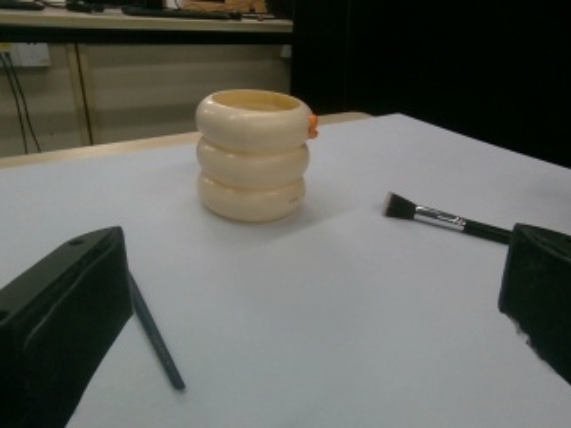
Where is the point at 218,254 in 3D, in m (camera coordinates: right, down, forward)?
(-0.052, 0.031, 0.301)

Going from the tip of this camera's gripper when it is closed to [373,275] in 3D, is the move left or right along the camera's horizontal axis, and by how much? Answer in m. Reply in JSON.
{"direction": "right", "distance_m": 0.060}

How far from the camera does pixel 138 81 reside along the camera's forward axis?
149.0 centimetres

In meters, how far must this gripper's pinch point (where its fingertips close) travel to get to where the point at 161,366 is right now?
0.141

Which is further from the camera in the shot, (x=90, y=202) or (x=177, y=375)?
(x=90, y=202)

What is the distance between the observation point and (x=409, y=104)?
1332 mm

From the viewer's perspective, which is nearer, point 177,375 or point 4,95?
point 177,375

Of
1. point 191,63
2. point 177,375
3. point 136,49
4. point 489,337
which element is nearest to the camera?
point 177,375

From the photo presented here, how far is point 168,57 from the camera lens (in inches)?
60.14

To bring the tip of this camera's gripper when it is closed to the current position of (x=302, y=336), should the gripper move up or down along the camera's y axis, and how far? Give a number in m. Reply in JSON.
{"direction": "down", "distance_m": 0.067}

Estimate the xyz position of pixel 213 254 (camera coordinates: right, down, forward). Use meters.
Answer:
(-0.056, 0.031, 0.301)

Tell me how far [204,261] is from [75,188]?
0.175m

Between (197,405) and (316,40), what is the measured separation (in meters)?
1.486

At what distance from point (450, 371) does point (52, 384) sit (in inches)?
8.60

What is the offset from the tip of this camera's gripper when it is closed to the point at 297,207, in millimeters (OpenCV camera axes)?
(4, -13, 246)

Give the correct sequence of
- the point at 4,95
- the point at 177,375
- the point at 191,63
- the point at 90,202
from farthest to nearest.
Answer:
the point at 191,63
the point at 4,95
the point at 90,202
the point at 177,375

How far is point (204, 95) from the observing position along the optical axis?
1.706 meters

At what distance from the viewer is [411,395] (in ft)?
0.677

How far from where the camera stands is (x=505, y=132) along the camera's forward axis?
41.38 inches

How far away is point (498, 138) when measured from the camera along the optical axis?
3.514ft

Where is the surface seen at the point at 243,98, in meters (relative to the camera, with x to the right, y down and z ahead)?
(-0.040, -0.110, 0.367)

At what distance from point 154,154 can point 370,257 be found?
0.291 m

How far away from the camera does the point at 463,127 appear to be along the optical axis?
3.824 ft

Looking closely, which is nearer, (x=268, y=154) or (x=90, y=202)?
(x=268, y=154)

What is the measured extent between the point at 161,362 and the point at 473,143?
0.581 metres

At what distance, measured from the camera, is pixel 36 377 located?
0.187 ft

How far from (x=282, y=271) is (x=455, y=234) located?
0.585 ft
